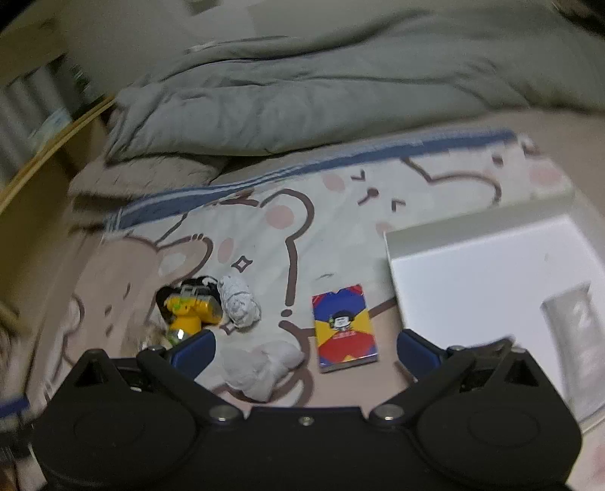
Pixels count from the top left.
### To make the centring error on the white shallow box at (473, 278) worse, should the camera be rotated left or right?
Left.

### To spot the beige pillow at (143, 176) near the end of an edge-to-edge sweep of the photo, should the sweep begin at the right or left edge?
Right.

